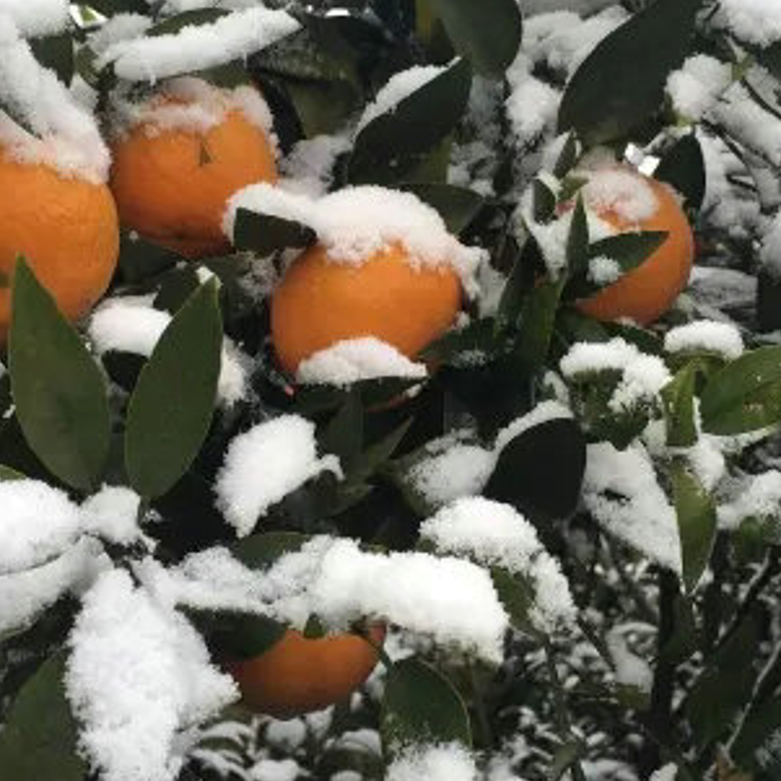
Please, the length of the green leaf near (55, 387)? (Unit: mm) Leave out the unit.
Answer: 66
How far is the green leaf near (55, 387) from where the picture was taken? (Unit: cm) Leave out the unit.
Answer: 56.9
